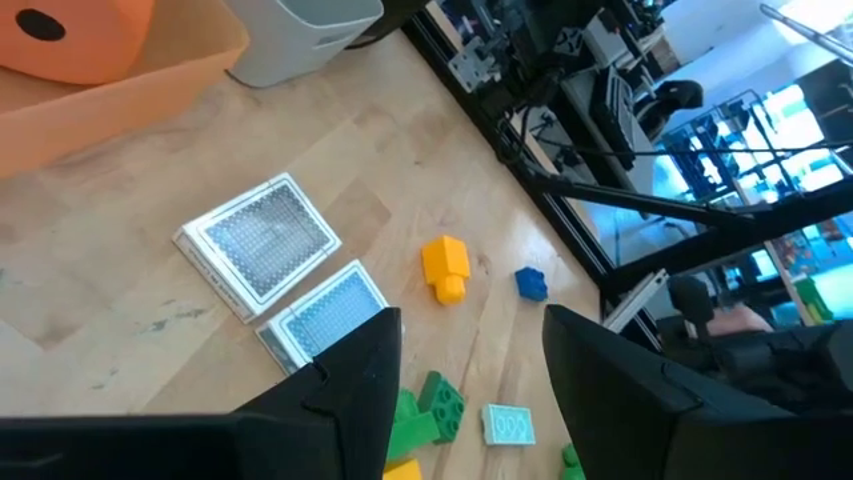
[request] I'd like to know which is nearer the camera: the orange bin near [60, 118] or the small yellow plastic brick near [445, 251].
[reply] the orange bin
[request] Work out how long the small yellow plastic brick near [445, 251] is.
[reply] 2.4in
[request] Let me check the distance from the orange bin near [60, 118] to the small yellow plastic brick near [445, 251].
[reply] 10.9in
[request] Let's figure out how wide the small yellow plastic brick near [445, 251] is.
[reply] 1.6in
